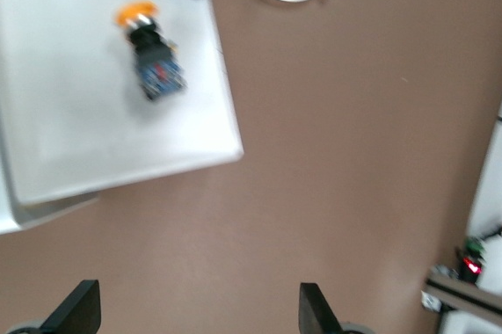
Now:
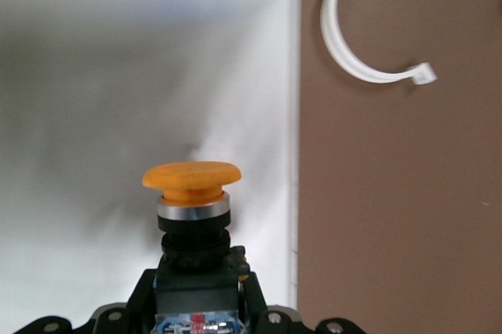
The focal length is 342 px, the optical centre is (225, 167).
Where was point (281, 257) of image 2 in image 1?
[213, 59]
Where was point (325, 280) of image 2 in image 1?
[289, 158]
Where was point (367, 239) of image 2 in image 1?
[314, 120]
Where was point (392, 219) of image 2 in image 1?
[331, 101]
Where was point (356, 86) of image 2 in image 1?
[278, 5]
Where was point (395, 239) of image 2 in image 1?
[337, 117]
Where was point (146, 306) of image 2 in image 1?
on the gripper
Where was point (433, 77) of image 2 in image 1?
out of view
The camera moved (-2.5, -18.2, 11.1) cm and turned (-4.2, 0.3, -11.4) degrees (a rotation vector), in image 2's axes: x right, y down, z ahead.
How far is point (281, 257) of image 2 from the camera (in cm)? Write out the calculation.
In image 1: (213, 59)
Lens distortion: small
With the camera's turn undone = (213, 59) rotated by (4.2, -0.3, 11.4) degrees = (236, 30)
Shift in y = 30 - 257 = -227 px
Pixels from centre = 30 - 167 = -137 px
Depth = (focal length × move down - pixels from centre × move ahead) / shift = (342 × (-18.2) - (-137) × 11.1) / (-227) = (-6224.4 - (-1520.7)) / (-227) = -4703.7 / (-227) = 20.7 cm
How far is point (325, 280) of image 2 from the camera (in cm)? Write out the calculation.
In image 1: (289, 158)
Lens distortion: small
With the camera's turn undone = (289, 158) rotated by (4.2, -0.3, 11.4) degrees = (290, 146)
Shift in y = 146 - 280 = -134 px
Pixels from centre = 146 - 167 = -21 px
Depth = (focal length × move down - pixels from centre × move ahead) / shift = (342 × (-18.2) - (-21) × 11.1) / (-134) = (-6224.4 - (-233.1)) / (-134) = -5991.3 / (-134) = 44.7 cm
